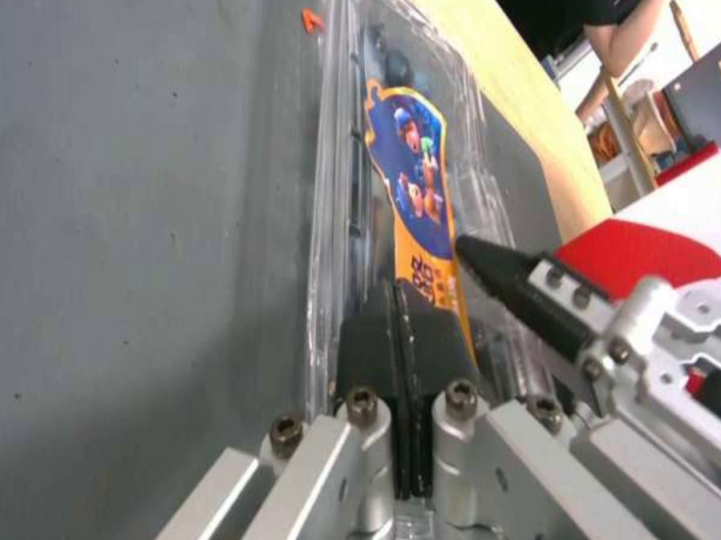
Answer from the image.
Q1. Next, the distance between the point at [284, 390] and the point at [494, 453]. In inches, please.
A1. roughly 2.7 inches

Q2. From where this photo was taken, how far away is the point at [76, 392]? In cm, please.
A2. roughly 8.8 centimeters

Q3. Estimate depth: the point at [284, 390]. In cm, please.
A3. roughly 12.3 centimeters

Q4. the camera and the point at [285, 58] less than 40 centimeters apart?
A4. yes

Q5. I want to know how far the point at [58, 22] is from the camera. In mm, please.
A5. roughly 113 millimeters

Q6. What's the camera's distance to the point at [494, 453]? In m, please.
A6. roughly 0.078 meters

